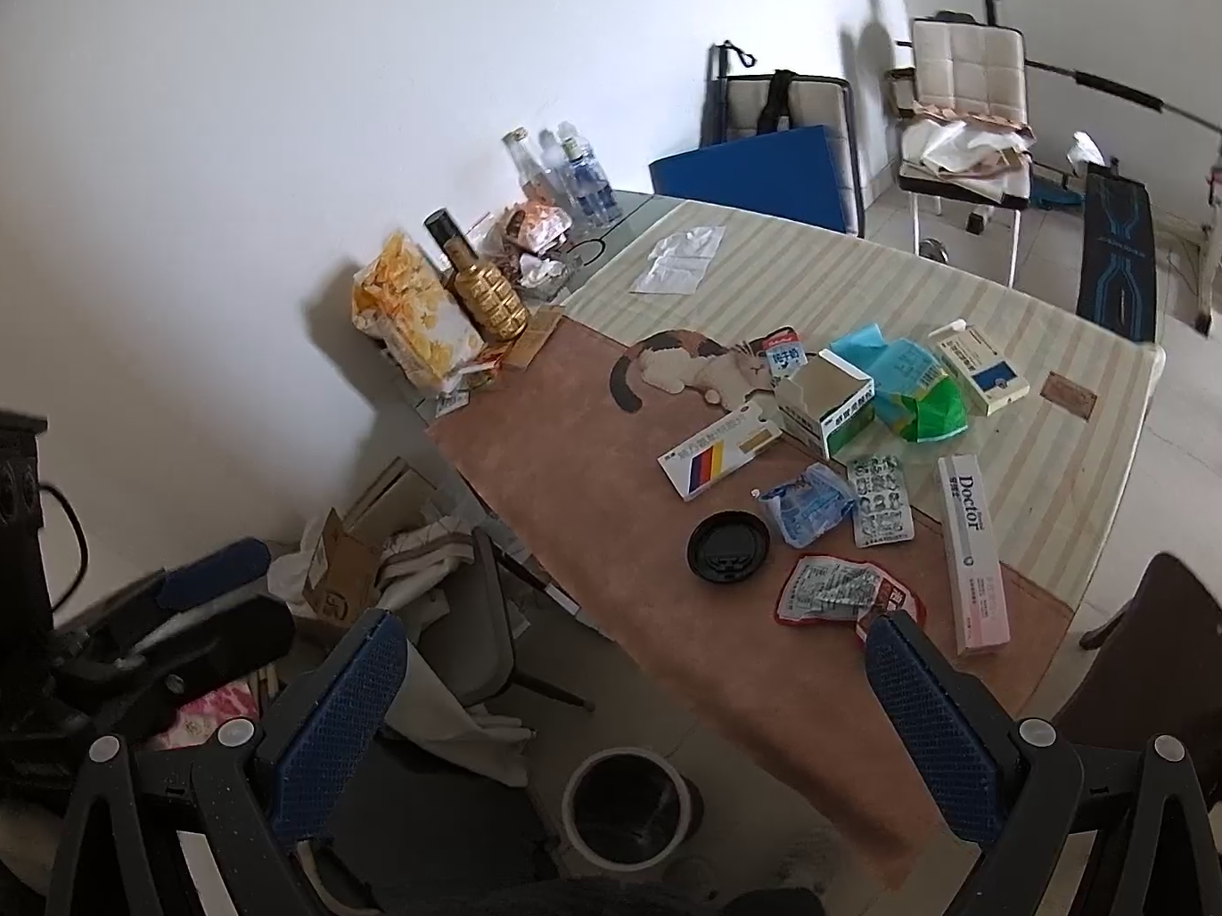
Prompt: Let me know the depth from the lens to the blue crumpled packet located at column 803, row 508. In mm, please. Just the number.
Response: 571

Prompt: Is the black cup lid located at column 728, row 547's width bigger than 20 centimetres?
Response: no

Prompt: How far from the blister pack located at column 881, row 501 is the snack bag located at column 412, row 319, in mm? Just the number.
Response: 757

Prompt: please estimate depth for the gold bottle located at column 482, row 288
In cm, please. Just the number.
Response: 88.2

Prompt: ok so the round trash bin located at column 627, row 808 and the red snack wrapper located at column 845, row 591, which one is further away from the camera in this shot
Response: round trash bin

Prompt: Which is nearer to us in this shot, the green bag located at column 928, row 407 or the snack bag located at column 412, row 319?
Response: green bag

